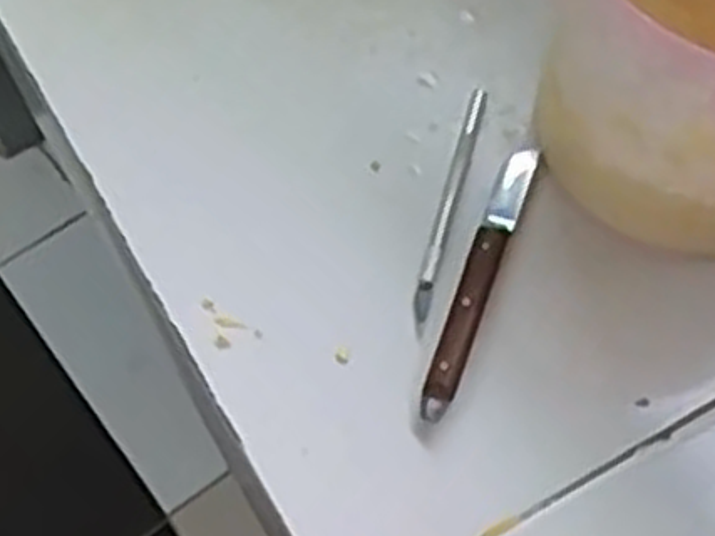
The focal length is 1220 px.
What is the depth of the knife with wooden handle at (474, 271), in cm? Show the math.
Opposite edges: (529, 148), (422, 427)
True span parallel to the image plane ≈ 14.1 cm
Apparent span = √((529 - 422)² + (427 - 148)²) = 299 px
Depth = focal length × true span / apparent span = 1220 × 14.1 / 299 = 57.5 cm
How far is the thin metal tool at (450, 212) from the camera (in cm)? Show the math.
Opposite edges: (481, 89), (413, 326)
True span parallel to the image plane ≈ 12.1 cm
Apparent span = √((481 - 413)² + (326 - 89)²) = 247 px
Depth = focal length × true span / apparent span = 1220 × 12.1 / 247 = 59.8 cm
